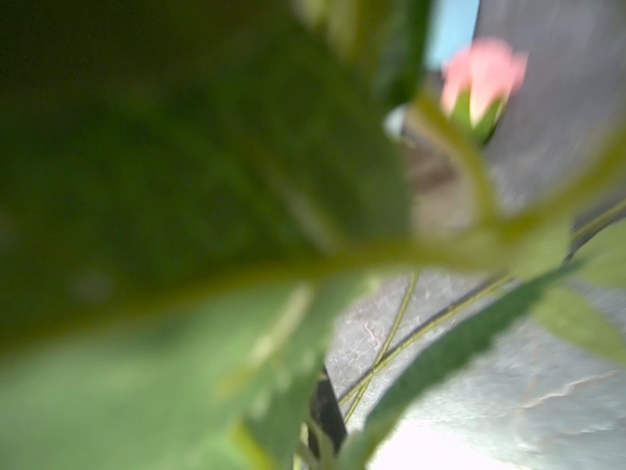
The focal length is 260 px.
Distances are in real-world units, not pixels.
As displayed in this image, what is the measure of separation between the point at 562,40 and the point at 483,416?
0.862 feet

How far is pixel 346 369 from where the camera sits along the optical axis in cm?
26.5

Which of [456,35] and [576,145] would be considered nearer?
[576,145]

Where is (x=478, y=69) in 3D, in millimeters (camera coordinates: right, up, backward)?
(135, 127, -224)

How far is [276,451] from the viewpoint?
0.205ft

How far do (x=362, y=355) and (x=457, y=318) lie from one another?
89 mm

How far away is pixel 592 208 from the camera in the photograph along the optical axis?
18.8 centimetres

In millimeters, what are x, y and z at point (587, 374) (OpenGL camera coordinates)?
(173, -83, -181)

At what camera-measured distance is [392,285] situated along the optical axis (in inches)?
9.80

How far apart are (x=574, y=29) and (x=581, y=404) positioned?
0.24m

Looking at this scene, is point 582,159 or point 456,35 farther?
point 456,35

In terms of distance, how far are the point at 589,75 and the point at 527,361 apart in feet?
0.62

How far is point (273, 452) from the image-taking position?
0.202 ft

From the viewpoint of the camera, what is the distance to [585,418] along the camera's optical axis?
18.0 centimetres

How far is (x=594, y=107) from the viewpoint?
0.622 ft

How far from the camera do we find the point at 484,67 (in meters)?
0.22

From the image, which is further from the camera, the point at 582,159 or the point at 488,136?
the point at 488,136

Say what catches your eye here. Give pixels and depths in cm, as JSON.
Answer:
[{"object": "pink bud", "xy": [482, 77], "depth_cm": 22.3}]
